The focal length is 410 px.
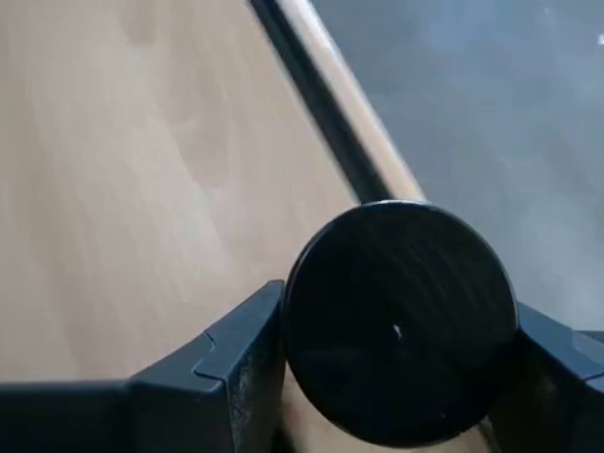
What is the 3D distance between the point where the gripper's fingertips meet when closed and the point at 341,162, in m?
0.128

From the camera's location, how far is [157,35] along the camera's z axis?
23.9cm

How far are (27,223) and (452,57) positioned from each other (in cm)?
126.8

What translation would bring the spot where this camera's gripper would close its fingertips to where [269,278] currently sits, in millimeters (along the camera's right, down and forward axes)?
(-36, 7, 96)

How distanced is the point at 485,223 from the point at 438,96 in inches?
15.83

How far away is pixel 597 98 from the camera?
3.826 feet

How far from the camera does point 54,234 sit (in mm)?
212

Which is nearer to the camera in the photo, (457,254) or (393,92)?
(457,254)

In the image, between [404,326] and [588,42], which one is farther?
[588,42]

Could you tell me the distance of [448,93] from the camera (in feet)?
3.861

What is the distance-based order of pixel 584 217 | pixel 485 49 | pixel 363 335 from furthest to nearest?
pixel 485 49, pixel 584 217, pixel 363 335

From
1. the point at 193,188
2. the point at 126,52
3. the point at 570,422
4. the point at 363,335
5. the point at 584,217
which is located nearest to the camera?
the point at 570,422

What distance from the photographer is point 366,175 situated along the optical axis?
0.781 ft

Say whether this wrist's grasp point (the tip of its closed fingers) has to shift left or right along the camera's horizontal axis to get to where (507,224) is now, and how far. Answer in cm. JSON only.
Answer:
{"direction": "right", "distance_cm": 55.1}

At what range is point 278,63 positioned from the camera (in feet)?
0.766

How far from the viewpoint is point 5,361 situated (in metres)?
0.198

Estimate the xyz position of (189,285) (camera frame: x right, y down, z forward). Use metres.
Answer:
(-0.054, 0.029, 0.204)

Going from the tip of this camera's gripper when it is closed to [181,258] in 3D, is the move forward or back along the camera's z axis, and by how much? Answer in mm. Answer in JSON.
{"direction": "forward", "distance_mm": 100}

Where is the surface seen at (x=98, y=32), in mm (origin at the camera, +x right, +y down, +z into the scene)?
(-114, -110, 240)

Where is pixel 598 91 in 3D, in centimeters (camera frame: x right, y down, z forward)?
(91.8, -42.0, 117.2)

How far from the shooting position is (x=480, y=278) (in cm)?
7.7

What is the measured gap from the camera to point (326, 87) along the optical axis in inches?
10.20

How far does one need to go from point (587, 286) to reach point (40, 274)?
123.2cm

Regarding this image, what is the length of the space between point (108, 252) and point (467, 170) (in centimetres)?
108.6

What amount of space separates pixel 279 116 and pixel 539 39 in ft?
4.459

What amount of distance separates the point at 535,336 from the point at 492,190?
115.6 cm

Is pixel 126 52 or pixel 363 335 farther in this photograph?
pixel 126 52
